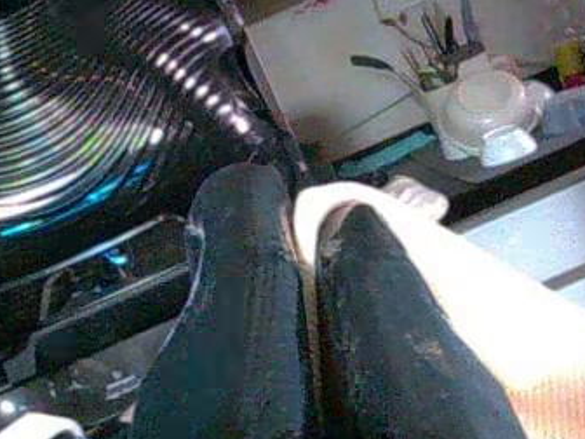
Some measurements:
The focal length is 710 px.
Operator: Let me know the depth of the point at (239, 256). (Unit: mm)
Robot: ~75 mm
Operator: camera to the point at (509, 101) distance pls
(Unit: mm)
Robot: ~996 mm
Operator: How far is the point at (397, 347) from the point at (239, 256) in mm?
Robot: ~19 mm
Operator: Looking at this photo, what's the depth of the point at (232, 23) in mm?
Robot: ~732 mm
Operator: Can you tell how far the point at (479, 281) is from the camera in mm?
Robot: ~100 mm
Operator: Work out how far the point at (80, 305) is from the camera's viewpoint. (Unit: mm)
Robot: ~731 mm
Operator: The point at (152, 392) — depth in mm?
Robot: ~63 mm
